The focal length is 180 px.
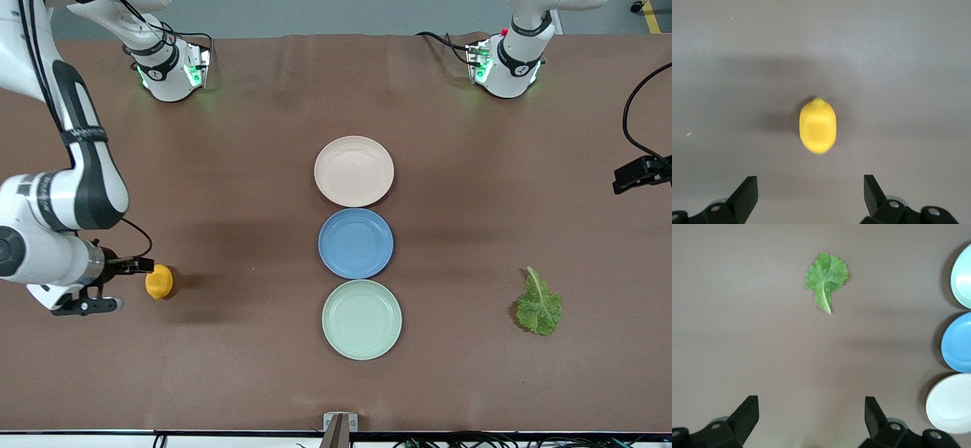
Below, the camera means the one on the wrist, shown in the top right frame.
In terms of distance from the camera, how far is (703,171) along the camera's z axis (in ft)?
1.160

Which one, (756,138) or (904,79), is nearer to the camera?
(904,79)

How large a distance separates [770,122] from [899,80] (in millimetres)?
235

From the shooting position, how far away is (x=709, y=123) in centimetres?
32.6

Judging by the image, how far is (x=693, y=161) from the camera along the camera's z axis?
13.70 inches

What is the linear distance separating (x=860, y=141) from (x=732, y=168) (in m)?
0.255

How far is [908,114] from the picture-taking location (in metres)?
0.318

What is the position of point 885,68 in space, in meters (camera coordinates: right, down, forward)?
(0.102, -0.073, 0.297)

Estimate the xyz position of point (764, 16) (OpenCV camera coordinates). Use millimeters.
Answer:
(-90, -150, 278)

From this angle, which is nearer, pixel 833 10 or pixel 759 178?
pixel 833 10

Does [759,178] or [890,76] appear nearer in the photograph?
[890,76]

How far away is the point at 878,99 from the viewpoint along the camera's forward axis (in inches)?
12.26

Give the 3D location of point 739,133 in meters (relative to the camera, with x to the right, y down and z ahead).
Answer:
(-0.152, 0.039, 0.332)

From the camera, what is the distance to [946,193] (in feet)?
1.190

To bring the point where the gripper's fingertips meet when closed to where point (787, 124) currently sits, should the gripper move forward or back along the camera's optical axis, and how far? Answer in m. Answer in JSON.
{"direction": "forward", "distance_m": 0.163}

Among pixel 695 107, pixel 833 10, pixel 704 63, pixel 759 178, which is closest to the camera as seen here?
pixel 833 10

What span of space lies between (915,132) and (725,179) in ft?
1.238

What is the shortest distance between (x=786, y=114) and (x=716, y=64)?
0.143 m

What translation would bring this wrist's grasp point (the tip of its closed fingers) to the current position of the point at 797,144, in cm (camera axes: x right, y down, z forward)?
(-3.5, -0.1, 17.3)

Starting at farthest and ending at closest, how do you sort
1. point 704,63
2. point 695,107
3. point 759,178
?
point 759,178 > point 695,107 > point 704,63

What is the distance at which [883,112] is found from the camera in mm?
318

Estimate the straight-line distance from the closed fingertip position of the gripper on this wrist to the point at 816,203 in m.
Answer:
0.244

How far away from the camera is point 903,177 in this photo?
353 millimetres

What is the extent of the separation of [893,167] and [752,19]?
358 millimetres

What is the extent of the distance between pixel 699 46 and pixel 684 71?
0.051 metres

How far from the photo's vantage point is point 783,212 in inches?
14.92

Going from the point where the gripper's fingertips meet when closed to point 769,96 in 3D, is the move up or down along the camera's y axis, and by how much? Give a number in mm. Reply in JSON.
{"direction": "up", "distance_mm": 88}
